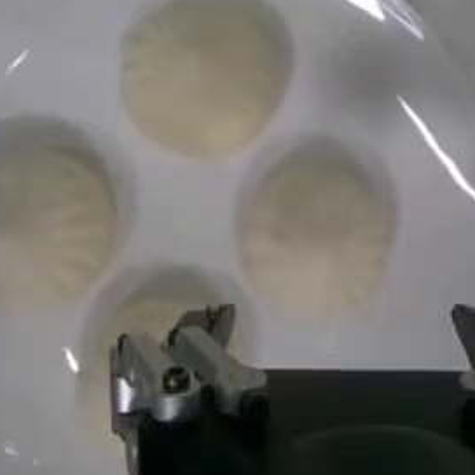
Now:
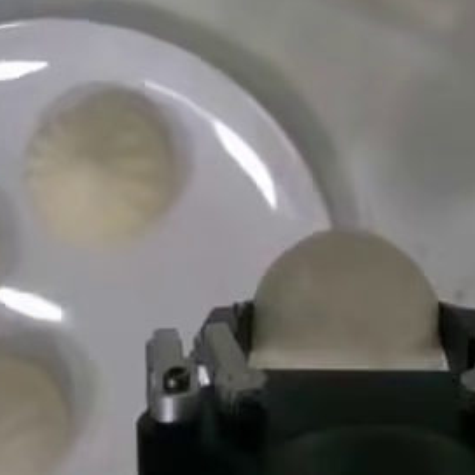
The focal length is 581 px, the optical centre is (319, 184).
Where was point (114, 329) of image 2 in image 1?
[258, 252]
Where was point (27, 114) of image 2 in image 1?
[112, 41]
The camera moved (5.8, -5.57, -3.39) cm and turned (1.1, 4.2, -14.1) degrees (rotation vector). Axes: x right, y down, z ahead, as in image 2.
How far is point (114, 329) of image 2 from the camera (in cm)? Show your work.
Same point in image 1: (258, 252)
Lens distortion: small
With the camera's turn undone = (258, 252) rotated by (-1.1, -4.2, 14.1) degrees = (198, 242)
Parallax in y = 242 - 329 = -87 px
Pixels from centre = 242 - 184 = 58 px
Depth = (focal length * move down - pixels from centre * move ahead) / parallax = (581 * (-5.57) - 58 * (-3.39)) / (-87) = (-3236.17 - (-196.62)) / (-87) = -3039.55 / (-87) = 34.9 cm
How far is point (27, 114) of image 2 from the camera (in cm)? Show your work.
Same point in image 1: (112, 41)
Lens distortion: small
With the camera's turn undone = (112, 41) rotated by (-1.1, -4.2, 14.1) degrees = (106, -3)
Parallax in y = -3 - 114 = -117 px
Pixels from centre = -3 - 184 = -187 px
Depth = (focal length * move down - pixels from centre * move ahead) / parallax = (581 * (-5.57) - (-187) * (-3.39)) / (-117) = (-3236.17 - 633.93) / (-117) = -3870.1 / (-117) = 33.1 cm
